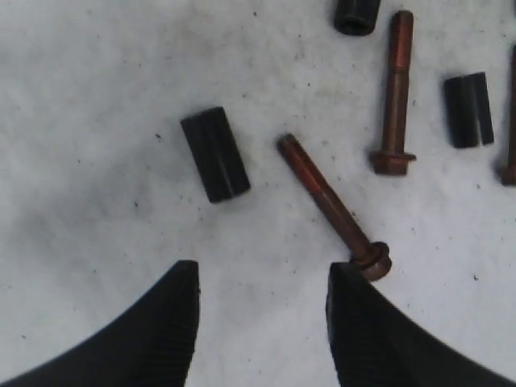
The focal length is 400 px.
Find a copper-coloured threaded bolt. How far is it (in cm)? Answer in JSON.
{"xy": [372, 258], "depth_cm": 17.4}
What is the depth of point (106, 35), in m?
0.148
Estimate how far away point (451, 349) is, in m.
0.075
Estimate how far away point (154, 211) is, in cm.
15.7
